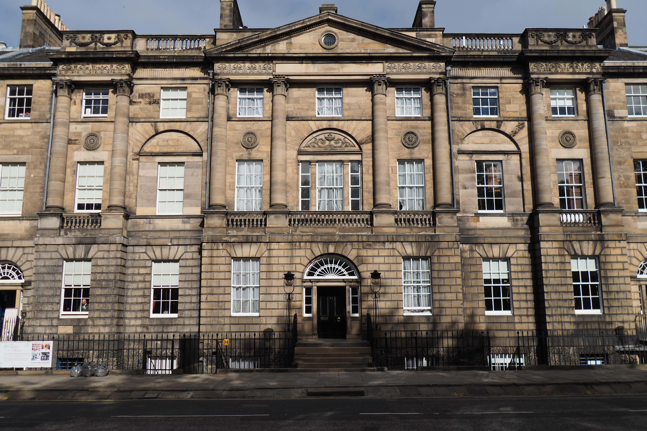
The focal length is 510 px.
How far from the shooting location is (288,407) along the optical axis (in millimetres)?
13719

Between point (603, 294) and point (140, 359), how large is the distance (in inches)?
813

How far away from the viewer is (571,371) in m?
19.1

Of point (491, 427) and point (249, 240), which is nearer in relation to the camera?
point (491, 427)

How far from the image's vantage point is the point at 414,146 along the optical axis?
24453 millimetres

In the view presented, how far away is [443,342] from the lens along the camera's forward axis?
73.4 feet

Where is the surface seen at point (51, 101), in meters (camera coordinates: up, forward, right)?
(5.59, 25.16, -13.27)

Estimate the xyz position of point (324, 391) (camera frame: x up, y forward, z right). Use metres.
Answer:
(-5.35, 15.61, 0.02)

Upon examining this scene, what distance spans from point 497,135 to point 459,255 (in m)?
6.39

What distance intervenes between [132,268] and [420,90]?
16.0 m

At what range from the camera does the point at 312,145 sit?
2452 cm

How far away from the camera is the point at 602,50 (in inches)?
965

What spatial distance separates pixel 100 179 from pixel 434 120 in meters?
16.0

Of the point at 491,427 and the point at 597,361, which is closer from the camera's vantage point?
the point at 491,427

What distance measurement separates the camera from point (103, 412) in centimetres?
1334

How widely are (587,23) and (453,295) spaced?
20.5 m

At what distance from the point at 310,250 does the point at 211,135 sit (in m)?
7.28

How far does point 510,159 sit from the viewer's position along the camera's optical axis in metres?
24.7

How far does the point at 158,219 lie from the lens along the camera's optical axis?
2403 cm

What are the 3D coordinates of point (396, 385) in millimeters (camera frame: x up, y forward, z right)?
(-5382, 16281, 2293)
